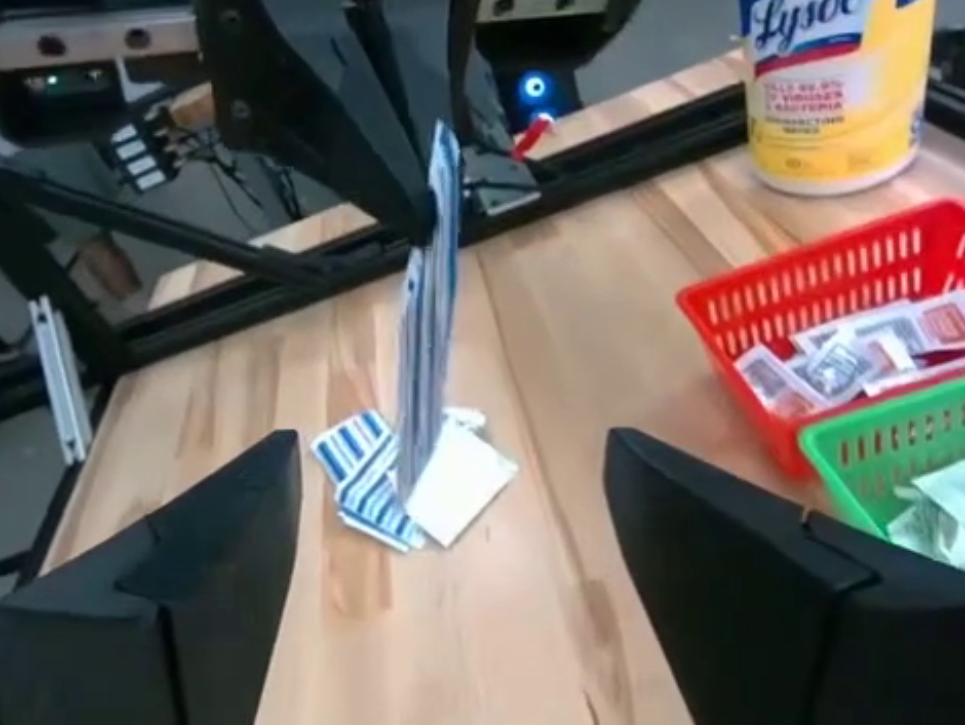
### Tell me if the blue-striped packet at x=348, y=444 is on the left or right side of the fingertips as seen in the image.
Left

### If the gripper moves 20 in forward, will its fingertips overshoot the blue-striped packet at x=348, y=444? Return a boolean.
True

